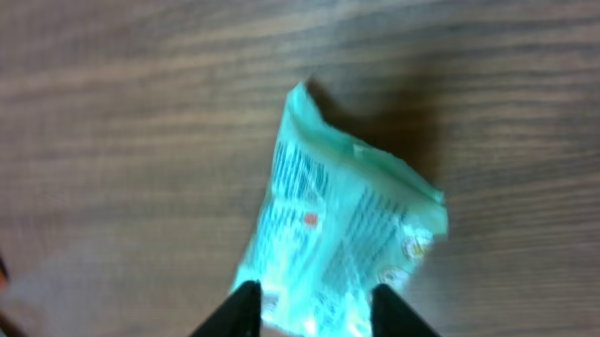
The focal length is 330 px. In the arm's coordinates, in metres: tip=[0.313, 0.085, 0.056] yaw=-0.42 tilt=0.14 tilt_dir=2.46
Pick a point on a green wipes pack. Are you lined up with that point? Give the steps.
Green wipes pack: pixel (352, 219)
Going straight down, the gripper lands at: (330, 238)
Gap right in the picture: about 0.008 m
Gap up in the picture: about 0.009 m
Picture right, in the arm's axes = (cos(yaw), sin(yaw)) = (cos(-0.42), sin(-0.42)) = (0.913, -0.408)
Picture up, in the arm's axes = (-sin(yaw), cos(yaw)) = (0.408, 0.913)
Move = gap right * picture right + gap up * picture up = 0.008 * (0.913, -0.408) + 0.009 * (0.408, 0.913) = (0.011, 0.005) m
Target = tip + move = (0.313, 0.085) + (0.011, 0.005) = (0.324, 0.090) m
Distance to move = sqrt(0.011^2 + 0.005^2) = 0.012 m
Lined up (within 0.02 m)? 0.012 < 0.02, so yes
